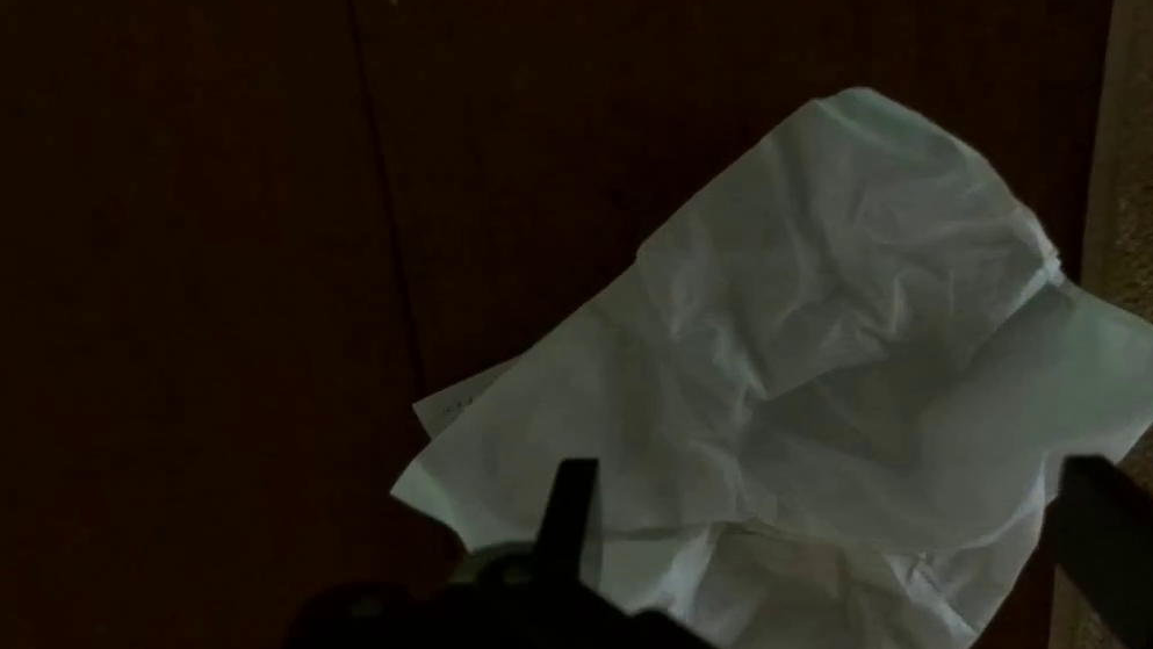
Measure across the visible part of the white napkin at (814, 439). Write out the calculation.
True size: about 15.4 cm
Opposite edges: (628, 270), (998, 606)
Size in pixels = sqrt((998 - 628)^2 + (606 - 270)^2) = 500 px
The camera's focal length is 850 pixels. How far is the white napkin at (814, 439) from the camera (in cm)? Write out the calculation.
Distance from the camera = focal length * true size / size in pixels = 850 * 15.4 / 500 = 26.2 cm
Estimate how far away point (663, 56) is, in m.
0.238
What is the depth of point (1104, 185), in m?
0.247
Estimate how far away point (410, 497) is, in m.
0.260
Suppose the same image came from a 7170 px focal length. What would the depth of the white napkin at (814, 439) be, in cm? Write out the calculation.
Distance from the camera = focal length * true size / size in pixels = 7170 * 15.4 / 500 = 220.8 cm
